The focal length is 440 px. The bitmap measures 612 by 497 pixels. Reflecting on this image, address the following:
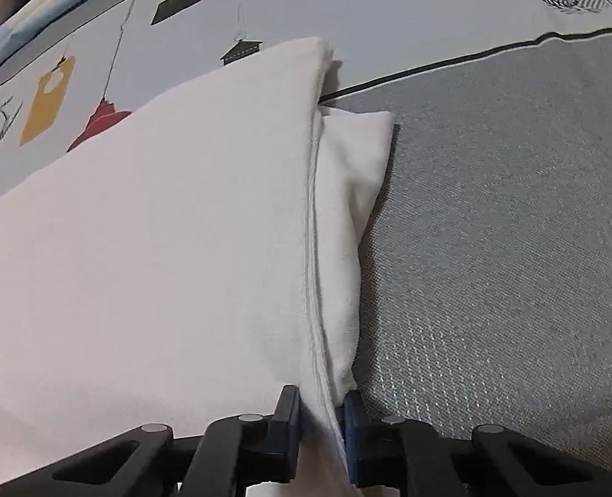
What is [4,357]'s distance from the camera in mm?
196

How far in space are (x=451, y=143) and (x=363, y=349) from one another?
11.1 cm

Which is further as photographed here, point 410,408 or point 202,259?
point 202,259

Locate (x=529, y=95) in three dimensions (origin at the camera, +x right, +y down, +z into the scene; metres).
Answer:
(0.117, -0.084, 0.205)

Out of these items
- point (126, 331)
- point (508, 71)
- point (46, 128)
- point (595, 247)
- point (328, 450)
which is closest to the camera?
point (328, 450)

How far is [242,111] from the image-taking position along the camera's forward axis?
0.746ft

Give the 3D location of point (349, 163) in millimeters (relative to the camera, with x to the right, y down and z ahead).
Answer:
(19, -38, 194)

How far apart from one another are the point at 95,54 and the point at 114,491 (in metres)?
0.468

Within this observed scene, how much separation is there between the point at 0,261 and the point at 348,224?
21.0 centimetres

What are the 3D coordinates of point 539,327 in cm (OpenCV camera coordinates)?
(9.4, 3.0, 15.8)

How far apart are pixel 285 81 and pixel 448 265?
13.0cm

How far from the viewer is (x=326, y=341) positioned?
15.8cm

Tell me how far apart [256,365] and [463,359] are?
0.267 ft

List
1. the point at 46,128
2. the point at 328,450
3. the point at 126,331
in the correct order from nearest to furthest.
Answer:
1. the point at 328,450
2. the point at 126,331
3. the point at 46,128

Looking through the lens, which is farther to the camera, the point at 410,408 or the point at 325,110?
the point at 325,110

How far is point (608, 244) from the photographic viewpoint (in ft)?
0.525

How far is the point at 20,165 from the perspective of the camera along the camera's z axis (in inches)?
14.44

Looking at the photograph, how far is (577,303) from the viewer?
0.511 feet

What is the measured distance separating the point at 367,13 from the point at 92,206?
21.6cm

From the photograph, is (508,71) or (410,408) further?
(508,71)

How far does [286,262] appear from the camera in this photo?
0.176 metres

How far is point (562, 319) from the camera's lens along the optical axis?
156 mm

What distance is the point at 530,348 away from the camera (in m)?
0.156
